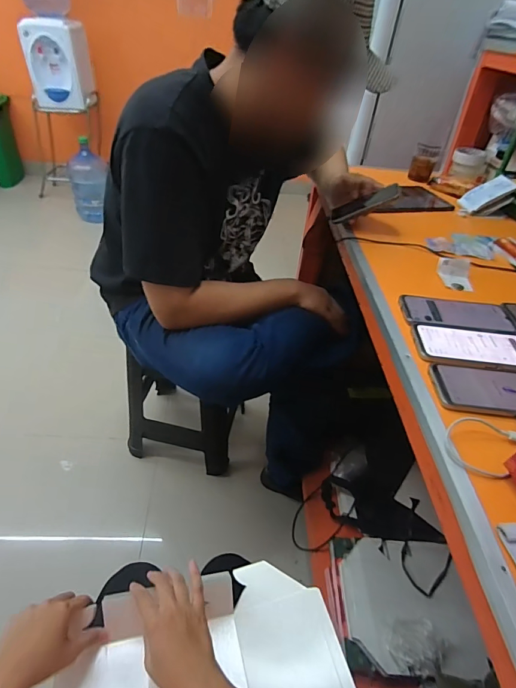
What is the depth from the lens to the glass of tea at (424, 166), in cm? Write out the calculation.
Edges: (430, 145), (417, 182)
Physical size parallel to the image plane ≈ 11.7 cm
Size in pixels = sqrt((430 - 417)^2 + (182 - 145)^2) = 39 px
Focal length ≈ 390 px
Depth = focal length * physical size / size in pixels = 390 * 11.7 / 39 = 117.0 cm
